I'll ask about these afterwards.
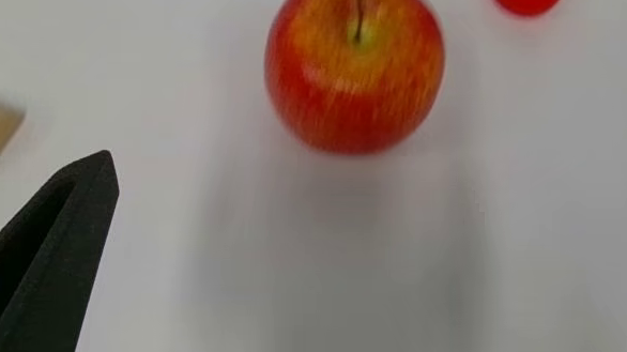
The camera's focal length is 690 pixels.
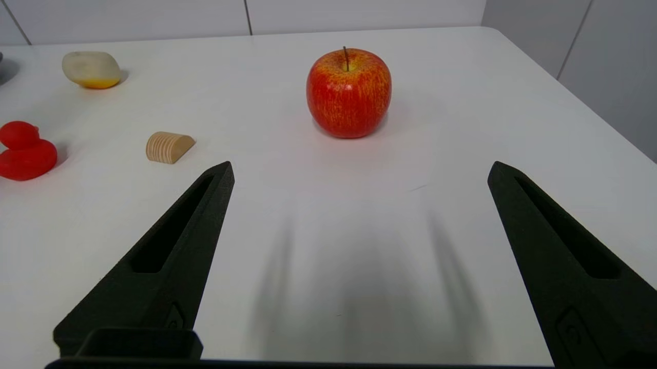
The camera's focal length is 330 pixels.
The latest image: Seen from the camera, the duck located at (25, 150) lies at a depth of 291 millimetres.
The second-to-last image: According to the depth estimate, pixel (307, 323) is 291 millimetres from the camera.
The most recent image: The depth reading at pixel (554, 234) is 88 millimetres.
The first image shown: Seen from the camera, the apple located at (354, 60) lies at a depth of 285 millimetres.
